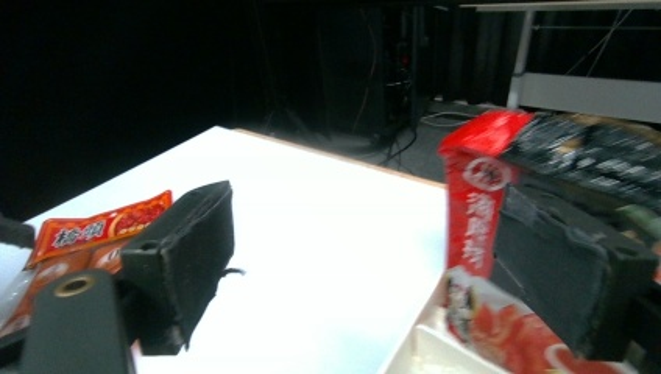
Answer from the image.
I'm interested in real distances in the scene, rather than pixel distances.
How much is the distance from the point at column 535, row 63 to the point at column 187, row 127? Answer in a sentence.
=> The straight-line distance between the point at column 535, row 63 and the point at column 187, row 127 is 1.65 m.
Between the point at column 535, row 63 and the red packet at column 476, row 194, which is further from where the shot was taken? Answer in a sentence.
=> Between the red packet at column 476, row 194 and the point at column 535, row 63, the one lying at greater depth is the point at column 535, row 63.
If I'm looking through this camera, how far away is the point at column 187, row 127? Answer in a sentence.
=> The point at column 187, row 127 appears at a camera distance of 1.42 m.
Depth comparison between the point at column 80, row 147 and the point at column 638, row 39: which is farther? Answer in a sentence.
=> Of the point at column 80, row 147 and the point at column 638, row 39, the more distant from the viewpoint is the point at column 638, row 39.
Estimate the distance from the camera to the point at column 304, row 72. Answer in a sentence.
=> Looking through the camera, the point at column 304, row 72 is about 1.58 m away.
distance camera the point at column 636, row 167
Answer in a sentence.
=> The depth at the point at column 636, row 167 is 0.16 m.
